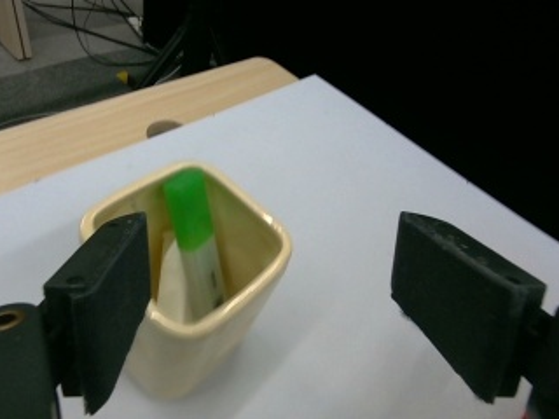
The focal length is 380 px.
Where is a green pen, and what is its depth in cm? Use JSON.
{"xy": [186, 194], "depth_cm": 19.7}
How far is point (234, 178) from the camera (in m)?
0.375
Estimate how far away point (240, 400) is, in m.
0.243
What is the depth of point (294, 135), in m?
0.442
